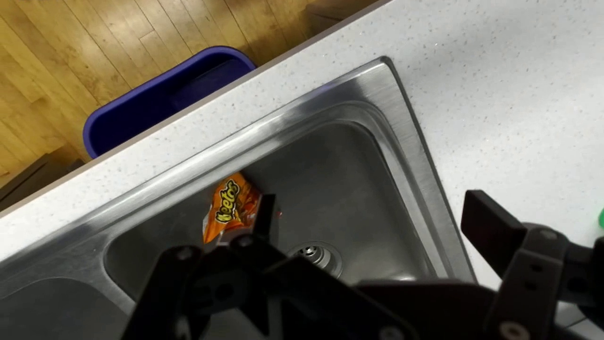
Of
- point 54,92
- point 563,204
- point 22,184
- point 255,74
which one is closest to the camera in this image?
point 255,74

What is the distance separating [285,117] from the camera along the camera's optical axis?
356 millimetres

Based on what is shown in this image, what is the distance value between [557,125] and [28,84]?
136.4 cm

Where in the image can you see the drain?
[315,254]

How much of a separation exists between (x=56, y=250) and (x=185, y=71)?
415 mm

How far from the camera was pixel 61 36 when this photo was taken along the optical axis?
1.04 meters

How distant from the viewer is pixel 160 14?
105.8cm

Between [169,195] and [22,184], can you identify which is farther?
[22,184]

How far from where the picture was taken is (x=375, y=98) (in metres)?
0.36

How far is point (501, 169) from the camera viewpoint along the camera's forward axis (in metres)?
0.43

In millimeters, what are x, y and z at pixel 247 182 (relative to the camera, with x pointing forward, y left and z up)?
(500, 84, -24)

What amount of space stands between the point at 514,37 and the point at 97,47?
3.735 ft

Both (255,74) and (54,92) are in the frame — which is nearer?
(255,74)

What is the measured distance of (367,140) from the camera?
396 mm

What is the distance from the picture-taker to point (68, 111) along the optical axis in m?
1.13

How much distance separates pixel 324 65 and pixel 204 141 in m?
0.15

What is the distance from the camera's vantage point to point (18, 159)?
117.0 centimetres

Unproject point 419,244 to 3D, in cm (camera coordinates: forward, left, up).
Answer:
(47.7, -15.8, -10.9)
